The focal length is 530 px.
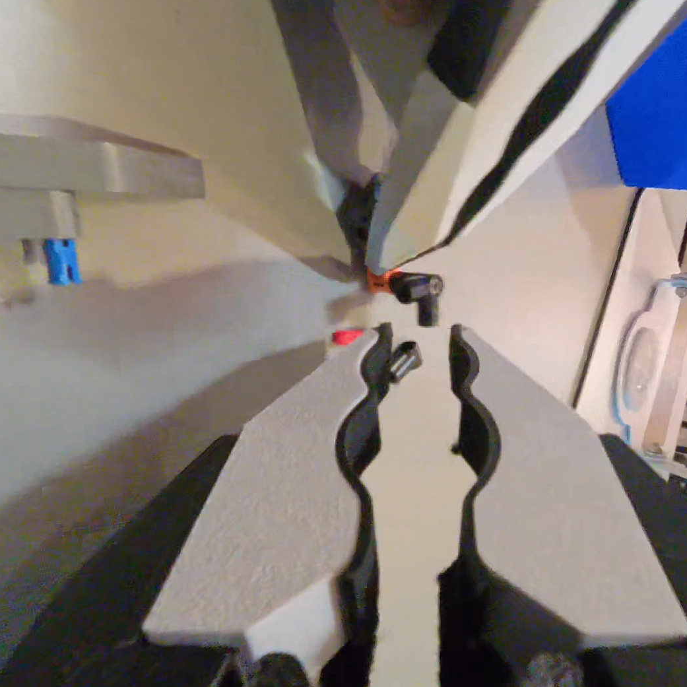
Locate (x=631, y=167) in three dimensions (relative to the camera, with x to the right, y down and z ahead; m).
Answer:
(0.175, -0.102, 0.301)

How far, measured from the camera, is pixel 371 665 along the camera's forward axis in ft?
0.648

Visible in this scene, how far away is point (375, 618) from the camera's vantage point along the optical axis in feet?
0.642

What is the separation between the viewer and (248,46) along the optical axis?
0.448ft

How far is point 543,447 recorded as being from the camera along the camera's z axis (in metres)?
0.085

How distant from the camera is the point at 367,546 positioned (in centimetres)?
7.2

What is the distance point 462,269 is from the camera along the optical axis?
0.684ft

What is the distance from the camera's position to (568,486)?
0.253 feet

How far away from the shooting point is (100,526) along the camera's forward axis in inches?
4.90

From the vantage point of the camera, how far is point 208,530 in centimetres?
7.7
